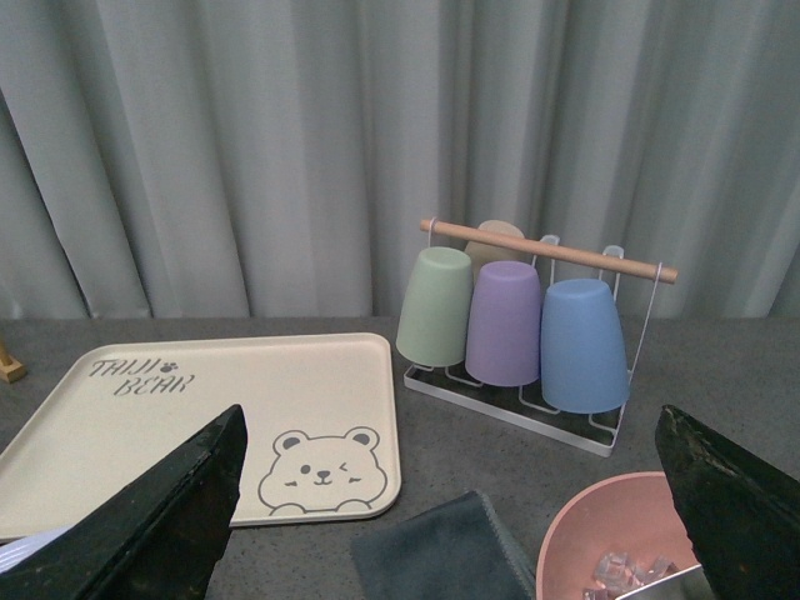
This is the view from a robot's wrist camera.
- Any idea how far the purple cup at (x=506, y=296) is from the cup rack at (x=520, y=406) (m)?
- It's about 0.140 metres.
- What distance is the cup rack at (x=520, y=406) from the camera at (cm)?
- About 52.0 centimetres.
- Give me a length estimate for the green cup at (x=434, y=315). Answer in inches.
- I make the green cup at (x=434, y=315) about 4.7 inches.
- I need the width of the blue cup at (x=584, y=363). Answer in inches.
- I'd estimate 2.7 inches.
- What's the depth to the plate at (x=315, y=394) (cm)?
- 55.1 centimetres.
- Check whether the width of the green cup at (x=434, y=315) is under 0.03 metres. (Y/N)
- N.
